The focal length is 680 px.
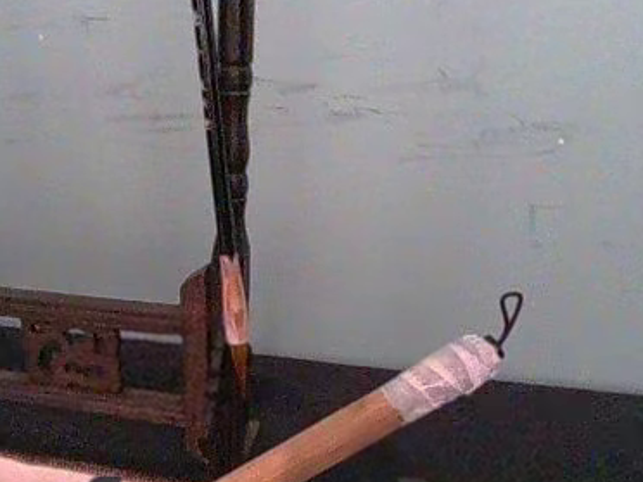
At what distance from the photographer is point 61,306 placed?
0.29 m

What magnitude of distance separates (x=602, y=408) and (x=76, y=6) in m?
0.40

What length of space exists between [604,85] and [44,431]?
36.1cm

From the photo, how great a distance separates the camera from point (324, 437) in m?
0.20

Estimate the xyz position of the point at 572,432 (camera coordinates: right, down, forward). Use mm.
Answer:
(138, 107, 393)

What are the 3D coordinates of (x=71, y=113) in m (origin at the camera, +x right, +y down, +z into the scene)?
(-0.163, -0.084, 0.434)

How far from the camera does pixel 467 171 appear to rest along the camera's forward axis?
419 mm

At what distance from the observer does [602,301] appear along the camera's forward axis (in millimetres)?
436

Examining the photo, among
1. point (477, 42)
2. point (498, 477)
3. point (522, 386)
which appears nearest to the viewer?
point (498, 477)

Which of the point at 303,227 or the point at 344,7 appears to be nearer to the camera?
the point at 344,7

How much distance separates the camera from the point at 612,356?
1.463 ft

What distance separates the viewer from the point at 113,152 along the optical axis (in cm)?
44.0

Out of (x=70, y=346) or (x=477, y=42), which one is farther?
(x=477, y=42)

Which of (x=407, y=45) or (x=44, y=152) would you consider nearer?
(x=407, y=45)

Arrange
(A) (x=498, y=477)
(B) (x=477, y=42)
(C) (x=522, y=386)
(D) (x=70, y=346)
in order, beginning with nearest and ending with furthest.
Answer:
(D) (x=70, y=346) → (A) (x=498, y=477) → (B) (x=477, y=42) → (C) (x=522, y=386)

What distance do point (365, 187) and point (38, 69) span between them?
223mm

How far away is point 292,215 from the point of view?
43.9cm

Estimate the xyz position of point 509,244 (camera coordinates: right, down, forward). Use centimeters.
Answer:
(11.2, 0.3, 43.1)

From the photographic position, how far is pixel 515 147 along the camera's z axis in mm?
412

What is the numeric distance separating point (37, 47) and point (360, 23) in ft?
0.67

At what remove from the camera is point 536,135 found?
0.41 metres

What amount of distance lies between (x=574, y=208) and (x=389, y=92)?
12.7 centimetres

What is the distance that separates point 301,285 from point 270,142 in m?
0.10
